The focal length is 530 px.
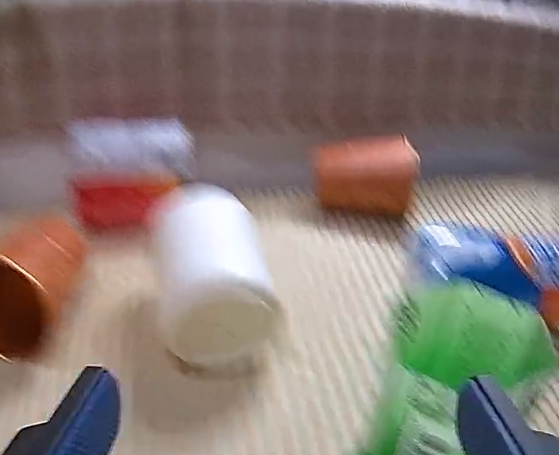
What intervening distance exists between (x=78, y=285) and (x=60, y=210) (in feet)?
0.577

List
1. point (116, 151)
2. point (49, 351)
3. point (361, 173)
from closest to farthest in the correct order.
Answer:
point (49, 351) < point (116, 151) < point (361, 173)

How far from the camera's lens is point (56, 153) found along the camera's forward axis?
1.491 feet

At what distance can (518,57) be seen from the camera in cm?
50.8

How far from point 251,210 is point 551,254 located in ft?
0.847

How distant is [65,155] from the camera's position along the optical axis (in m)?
0.457

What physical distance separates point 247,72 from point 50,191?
0.703ft

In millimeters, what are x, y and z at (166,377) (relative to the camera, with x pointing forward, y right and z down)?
(296, -66, 86)

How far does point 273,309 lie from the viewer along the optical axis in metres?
0.287

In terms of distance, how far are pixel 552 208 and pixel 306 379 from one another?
34.5 cm

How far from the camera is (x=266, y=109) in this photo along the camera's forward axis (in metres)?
0.479

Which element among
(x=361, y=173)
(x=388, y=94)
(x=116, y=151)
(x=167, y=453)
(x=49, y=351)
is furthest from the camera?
(x=388, y=94)

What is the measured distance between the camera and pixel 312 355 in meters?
0.320

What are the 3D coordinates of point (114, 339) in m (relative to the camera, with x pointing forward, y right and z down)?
(0.319, -0.104, 0.070)

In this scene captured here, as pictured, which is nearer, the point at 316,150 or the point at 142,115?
the point at 142,115

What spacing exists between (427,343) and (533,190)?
0.443 metres

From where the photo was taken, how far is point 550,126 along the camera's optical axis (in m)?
0.562

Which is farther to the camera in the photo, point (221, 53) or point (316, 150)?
point (316, 150)

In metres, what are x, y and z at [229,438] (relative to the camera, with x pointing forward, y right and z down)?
(0.262, -0.026, 0.110)

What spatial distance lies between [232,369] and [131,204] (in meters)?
0.164

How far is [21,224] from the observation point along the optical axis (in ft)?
1.437

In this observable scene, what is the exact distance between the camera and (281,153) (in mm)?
506

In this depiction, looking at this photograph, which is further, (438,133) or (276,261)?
(438,133)
